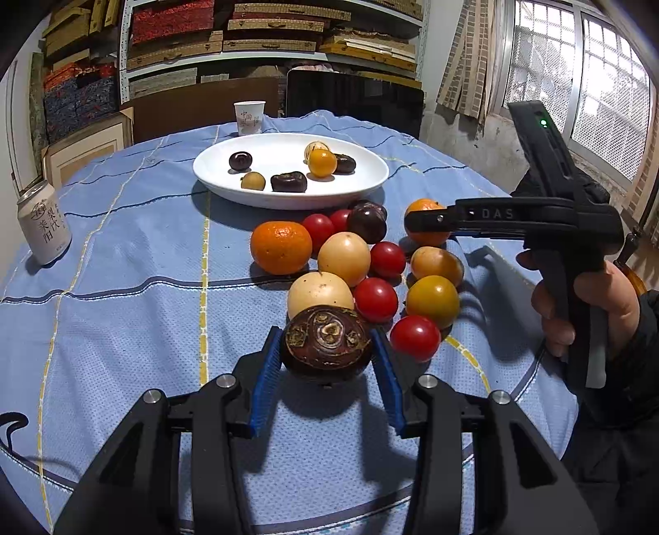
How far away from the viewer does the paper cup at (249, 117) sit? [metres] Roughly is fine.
~0.47 m.

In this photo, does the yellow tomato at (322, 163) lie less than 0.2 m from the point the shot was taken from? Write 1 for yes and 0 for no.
0

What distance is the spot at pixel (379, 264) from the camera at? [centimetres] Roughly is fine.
~19 cm.

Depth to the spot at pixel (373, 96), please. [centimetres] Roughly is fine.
~130 cm.

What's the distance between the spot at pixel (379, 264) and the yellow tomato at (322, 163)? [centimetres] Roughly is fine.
~18 cm.

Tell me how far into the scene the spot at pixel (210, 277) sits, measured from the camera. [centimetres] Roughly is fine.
~18 cm.

